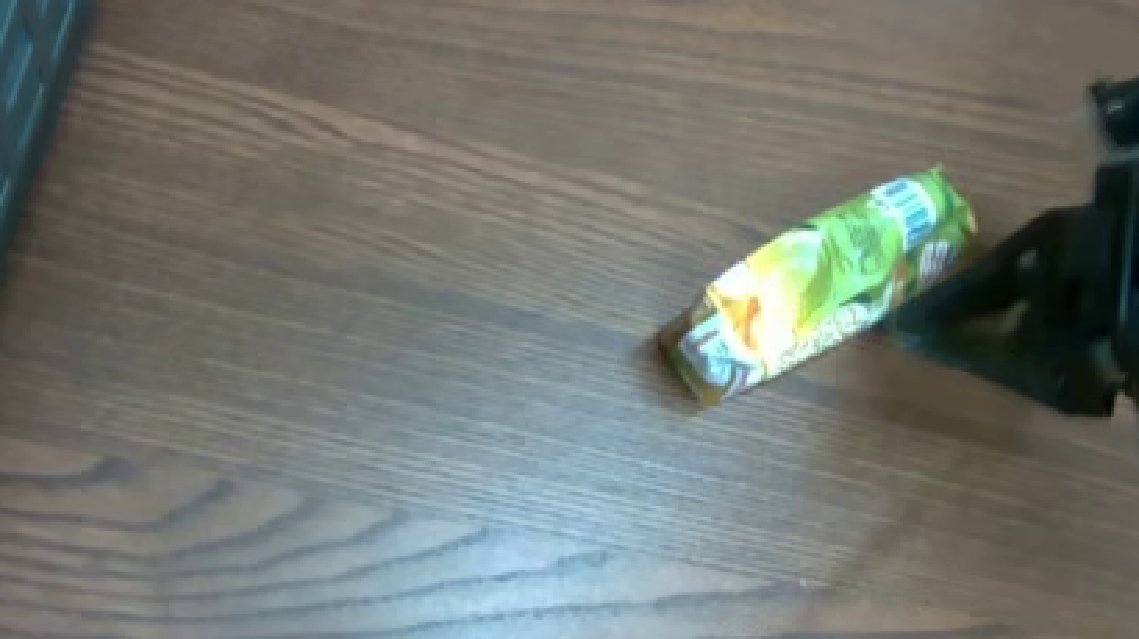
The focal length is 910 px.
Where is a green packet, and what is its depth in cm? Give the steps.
Pixel: (815, 290)
Opposite edges: (792, 231), (847, 337)
Apparent size = √((847 - 792)² + (337 - 231)²) = 119 px
Actual size ≈ 5.0 cm
Depth = focal length × actual size / apparent size = 910 × 5.0 / 119 = 38.2 cm
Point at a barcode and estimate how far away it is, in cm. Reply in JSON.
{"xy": [907, 198], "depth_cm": 38.0}
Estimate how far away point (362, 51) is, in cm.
38.4
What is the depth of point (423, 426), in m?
0.344
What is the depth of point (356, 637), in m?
0.316
